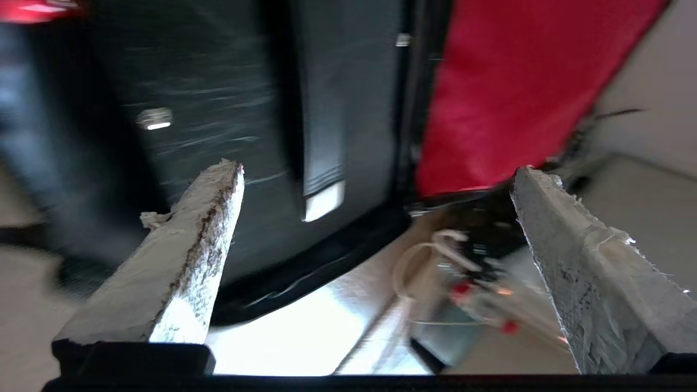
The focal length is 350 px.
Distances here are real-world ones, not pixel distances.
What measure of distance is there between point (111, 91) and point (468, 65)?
0.698 ft

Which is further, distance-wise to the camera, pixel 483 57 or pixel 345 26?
pixel 483 57

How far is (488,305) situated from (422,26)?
28.16 inches

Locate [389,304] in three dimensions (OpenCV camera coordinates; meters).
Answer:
(0.086, 0.231, 0.778)

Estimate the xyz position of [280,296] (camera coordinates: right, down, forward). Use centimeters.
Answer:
(-4.7, 6.6, 23.7)

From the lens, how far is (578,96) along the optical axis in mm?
289

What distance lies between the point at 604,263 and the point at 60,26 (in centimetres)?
16.2

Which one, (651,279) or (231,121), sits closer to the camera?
(651,279)

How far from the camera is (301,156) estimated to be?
0.647ft

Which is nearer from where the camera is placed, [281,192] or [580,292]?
[580,292]

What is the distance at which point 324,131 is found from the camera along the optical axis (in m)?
0.20

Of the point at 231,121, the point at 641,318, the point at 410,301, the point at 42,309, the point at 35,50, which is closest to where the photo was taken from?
the point at 641,318

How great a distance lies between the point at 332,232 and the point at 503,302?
2.025 feet

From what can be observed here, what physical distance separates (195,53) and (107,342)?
110 mm

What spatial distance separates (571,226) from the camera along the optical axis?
0.09m

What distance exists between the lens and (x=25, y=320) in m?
0.28

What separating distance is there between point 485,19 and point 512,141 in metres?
0.10

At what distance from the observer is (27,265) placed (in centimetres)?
25.9

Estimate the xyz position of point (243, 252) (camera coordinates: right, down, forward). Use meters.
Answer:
(-0.065, 0.032, 0.214)

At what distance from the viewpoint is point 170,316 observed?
0.227ft

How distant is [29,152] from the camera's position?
11.7 cm

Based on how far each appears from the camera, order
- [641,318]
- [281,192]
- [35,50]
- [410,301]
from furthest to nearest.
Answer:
[410,301]
[281,192]
[35,50]
[641,318]

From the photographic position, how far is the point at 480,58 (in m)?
0.24
